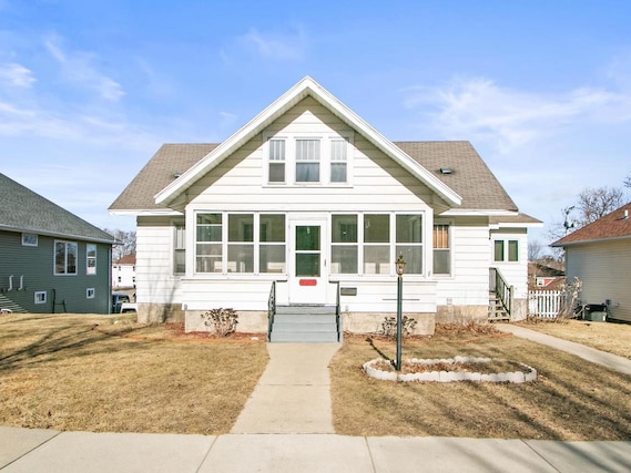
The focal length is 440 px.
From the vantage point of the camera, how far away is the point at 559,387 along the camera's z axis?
690 centimetres

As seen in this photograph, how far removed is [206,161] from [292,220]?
8.84 ft

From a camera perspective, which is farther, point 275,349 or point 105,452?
point 275,349

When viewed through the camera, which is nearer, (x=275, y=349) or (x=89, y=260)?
(x=275, y=349)

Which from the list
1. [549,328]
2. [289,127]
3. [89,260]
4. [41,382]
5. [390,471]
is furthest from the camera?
[89,260]

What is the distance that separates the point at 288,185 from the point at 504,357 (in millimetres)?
6664

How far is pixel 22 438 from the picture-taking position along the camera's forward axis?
16.0 ft

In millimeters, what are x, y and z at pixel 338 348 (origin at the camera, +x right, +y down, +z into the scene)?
(527, 2521, 9922)

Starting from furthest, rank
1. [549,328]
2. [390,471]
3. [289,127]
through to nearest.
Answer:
[549,328]
[289,127]
[390,471]

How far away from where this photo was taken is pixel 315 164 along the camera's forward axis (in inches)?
471

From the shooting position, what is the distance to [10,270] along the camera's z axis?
1905cm

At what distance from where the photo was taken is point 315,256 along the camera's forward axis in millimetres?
11869

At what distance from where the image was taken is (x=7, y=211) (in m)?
19.6

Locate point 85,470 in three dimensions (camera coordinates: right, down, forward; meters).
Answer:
(-2.16, 2.20, 4.19)

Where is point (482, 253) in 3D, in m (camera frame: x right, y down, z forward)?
(5.20, 0.51, 13.59)

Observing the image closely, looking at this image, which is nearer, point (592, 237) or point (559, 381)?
point (559, 381)

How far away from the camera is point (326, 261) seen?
1178 cm

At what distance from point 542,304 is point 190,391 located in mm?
15067

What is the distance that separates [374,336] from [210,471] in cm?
764

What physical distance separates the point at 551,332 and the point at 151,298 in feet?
40.3

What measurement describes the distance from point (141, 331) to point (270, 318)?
3.92 m

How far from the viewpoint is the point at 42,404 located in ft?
19.3

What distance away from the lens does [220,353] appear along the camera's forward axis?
30.2 ft
